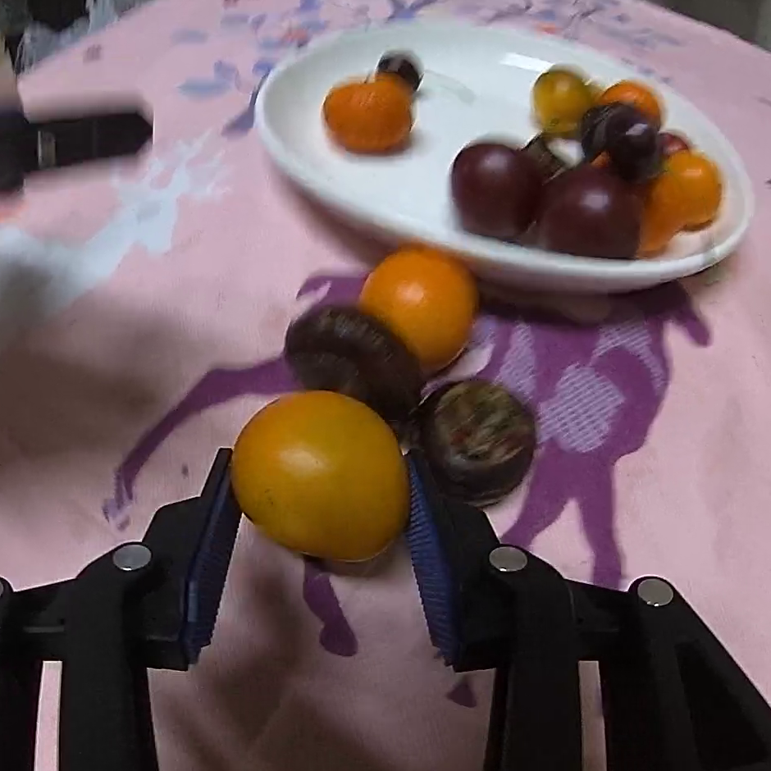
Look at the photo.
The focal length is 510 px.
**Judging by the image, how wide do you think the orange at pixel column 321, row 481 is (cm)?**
3.9

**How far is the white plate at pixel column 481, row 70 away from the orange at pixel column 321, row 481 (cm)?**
29.9

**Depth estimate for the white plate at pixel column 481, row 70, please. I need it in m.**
0.291

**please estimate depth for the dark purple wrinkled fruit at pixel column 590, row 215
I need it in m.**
0.146

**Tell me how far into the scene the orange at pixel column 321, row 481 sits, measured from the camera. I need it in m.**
0.101

